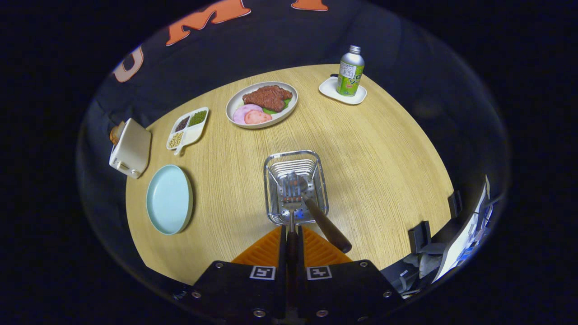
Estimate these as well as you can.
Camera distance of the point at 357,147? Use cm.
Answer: 31.1
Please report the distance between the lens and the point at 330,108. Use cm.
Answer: 36.6
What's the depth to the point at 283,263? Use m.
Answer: 0.078
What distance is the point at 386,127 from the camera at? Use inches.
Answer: 13.0
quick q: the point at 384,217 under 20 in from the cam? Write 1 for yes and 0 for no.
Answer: 1
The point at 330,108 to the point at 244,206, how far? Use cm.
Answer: 35.3
